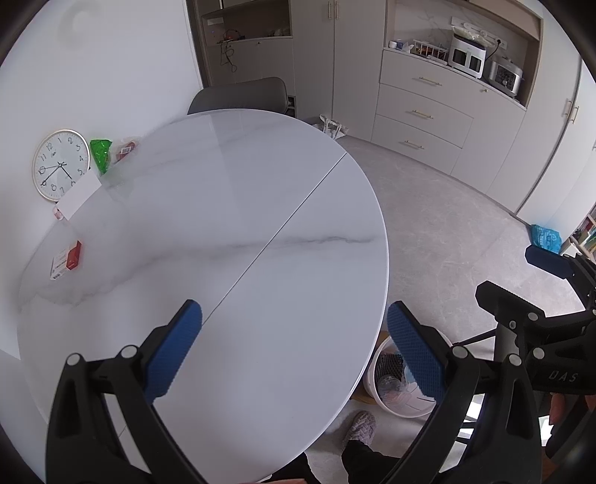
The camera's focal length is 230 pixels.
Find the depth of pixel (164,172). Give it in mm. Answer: 577mm
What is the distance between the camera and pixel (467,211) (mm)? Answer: 1428mm
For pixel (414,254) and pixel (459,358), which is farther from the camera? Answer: pixel (414,254)
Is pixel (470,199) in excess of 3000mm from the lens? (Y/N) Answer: N
